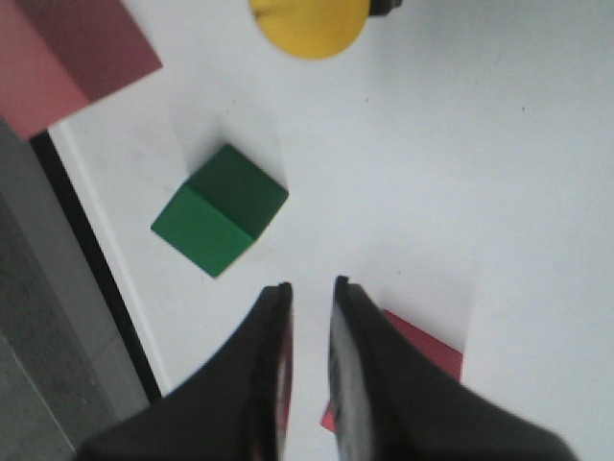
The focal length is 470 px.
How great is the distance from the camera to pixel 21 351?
317mm

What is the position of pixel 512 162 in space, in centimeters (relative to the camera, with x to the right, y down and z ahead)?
(9.6, -2.2, 22.2)

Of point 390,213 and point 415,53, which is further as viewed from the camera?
point 390,213

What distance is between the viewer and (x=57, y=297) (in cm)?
34.2

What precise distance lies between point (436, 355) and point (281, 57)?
19.7 cm

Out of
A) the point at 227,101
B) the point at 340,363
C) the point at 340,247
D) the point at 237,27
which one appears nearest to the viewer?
the point at 340,363

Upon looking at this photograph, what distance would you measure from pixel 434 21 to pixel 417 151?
0.202 ft

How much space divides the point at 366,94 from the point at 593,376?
8.22 inches

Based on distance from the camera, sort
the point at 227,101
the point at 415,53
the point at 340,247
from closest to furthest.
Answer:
the point at 415,53 < the point at 227,101 < the point at 340,247

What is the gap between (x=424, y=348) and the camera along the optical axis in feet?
0.953

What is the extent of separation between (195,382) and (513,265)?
21.9cm

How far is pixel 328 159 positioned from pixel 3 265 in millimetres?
214

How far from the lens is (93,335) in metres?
0.387

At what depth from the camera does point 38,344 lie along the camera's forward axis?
32.9cm

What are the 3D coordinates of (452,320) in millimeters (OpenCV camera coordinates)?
(88, 68, 289)

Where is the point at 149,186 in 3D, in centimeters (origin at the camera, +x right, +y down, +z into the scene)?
(-10.8, -1.5, 32.1)

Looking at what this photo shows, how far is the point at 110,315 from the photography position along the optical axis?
413mm

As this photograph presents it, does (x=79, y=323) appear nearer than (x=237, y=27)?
No

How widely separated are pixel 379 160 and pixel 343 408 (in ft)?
0.540

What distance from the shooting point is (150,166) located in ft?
1.016

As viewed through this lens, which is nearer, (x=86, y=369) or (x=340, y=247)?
(x=340, y=247)

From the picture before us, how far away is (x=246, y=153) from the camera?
0.274m

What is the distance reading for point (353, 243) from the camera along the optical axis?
0.283 meters
